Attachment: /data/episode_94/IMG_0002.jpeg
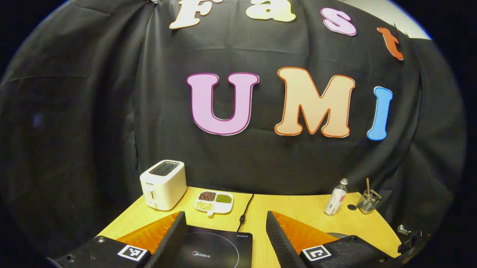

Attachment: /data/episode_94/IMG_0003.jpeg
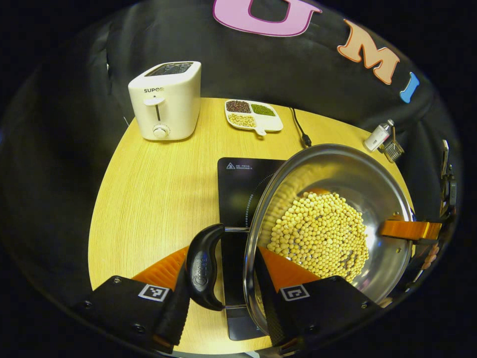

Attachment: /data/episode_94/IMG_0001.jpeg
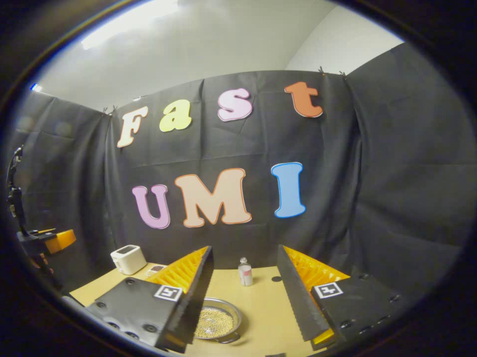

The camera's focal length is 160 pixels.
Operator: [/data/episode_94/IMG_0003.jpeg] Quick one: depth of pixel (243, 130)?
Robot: 0.364 m
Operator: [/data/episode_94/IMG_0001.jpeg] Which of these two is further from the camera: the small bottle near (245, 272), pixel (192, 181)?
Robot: Pixel (192, 181)
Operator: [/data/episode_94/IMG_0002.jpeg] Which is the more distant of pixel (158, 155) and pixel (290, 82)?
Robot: Pixel (158, 155)
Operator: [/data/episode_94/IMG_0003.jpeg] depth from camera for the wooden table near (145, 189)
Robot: 0.233 m
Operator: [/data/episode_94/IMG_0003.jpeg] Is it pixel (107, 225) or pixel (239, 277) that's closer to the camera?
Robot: Pixel (239, 277)
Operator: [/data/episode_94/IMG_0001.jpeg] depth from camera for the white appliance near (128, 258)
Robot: 0.652 m
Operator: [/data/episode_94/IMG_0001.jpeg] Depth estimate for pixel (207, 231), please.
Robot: 0.801 m
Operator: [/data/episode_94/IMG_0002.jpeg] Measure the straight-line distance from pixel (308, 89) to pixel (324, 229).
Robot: 0.593 m
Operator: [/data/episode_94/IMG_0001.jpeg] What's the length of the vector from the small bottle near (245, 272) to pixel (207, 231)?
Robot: 0.325 m
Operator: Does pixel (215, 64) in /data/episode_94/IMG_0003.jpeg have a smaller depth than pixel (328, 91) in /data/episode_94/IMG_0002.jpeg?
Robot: Yes
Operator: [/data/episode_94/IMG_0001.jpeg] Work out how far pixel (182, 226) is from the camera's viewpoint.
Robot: 0.812 m
